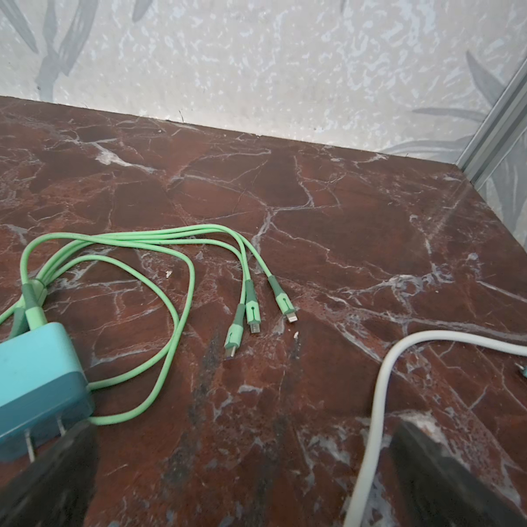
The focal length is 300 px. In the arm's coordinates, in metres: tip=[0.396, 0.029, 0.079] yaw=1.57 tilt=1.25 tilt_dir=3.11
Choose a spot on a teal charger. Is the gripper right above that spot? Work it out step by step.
Teal charger: pixel (33, 399)
Spot straight below the gripper: (221, 486)
Gap right in the image ≈ -0.087 m
Gap up in the image ≈ 0.024 m
Image right, in the arm's axes = (cos(yaw), sin(yaw)) = (cos(1.57), sin(1.57)) = (0.001, 1.000)
Image up, in the arm's axes = (-sin(yaw), cos(yaw)) = (-1.000, 0.001)
Move = gap right × image right + gap up × image up = -0.087 × (0.001, 1.000) + 0.024 × (-1.000, 0.001) = (-0.024, -0.087) m
Target = tip + move = (0.396, 0.029) + (-0.024, -0.087) = (0.372, -0.058) m
Length of the move = √((-0.024)² + (-0.087)²) = 0.090 m
Lined up (within 0.02 m)? 0.090 ≥ 0.02, so no
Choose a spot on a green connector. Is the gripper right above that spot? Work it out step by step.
Green connector: pixel (282, 299)
Spot straight below the gripper: (221, 486)
Gap right in the image ≈ 0.039 m
Gap up in the image ≈ 0.105 m
Image right, in the arm's axes = (cos(yaw), sin(yaw)) = (cos(1.57), sin(1.57)) = (0.001, 1.000)
Image up, in the arm's axes = (-sin(yaw), cos(yaw)) = (-1.000, 0.001)
Move = gap right × image right + gap up × image up = 0.039 × (0.001, 1.000) + 0.105 × (-1.000, 0.001) = (-0.105, 0.039) m
Target = tip + move = (0.396, 0.029) + (-0.105, 0.039) = (0.291, 0.068) m
Length of the move = √((-0.105)² + 0.039²) = 0.112 m
Lined up (within 0.02 m)? 0.112 ≥ 0.02, so no
